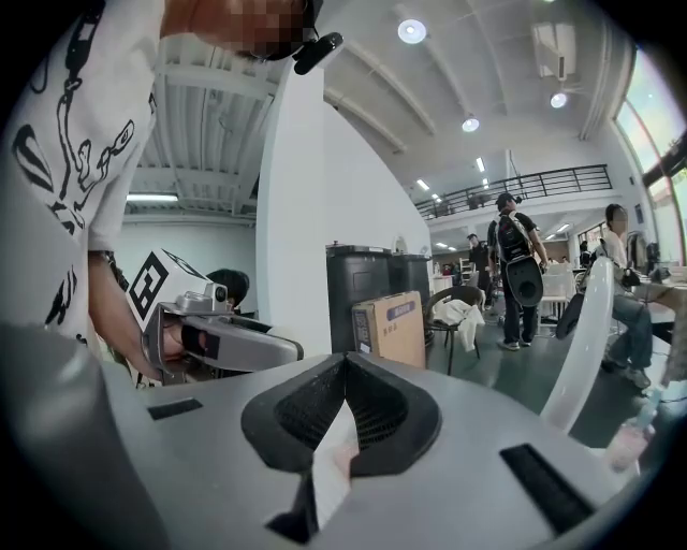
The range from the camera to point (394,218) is 2.53 m.
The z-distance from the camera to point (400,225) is 2.66 m.
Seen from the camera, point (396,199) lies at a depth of 2.66 m.
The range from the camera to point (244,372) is 0.10 m.
